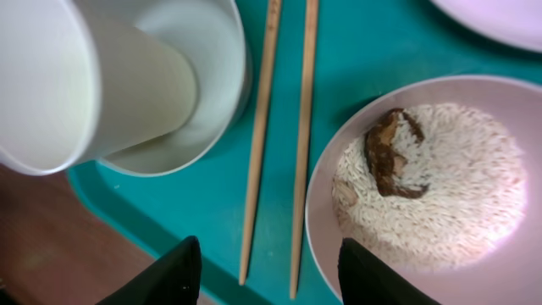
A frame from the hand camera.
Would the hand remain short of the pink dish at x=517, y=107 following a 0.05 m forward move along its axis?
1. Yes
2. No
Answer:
2.
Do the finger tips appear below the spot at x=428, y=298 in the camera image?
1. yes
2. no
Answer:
2.
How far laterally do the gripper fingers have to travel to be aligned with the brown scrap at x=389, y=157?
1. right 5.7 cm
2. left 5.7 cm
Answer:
1.
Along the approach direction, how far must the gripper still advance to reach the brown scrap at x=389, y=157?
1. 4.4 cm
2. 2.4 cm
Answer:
1.
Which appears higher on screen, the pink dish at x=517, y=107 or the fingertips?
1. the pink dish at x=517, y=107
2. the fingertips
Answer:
1.
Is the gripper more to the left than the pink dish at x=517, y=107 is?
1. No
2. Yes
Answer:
2.
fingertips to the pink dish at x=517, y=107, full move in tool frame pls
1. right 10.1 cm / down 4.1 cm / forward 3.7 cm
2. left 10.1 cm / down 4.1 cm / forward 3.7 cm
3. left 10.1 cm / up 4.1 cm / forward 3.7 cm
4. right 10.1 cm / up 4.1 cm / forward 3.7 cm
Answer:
4.
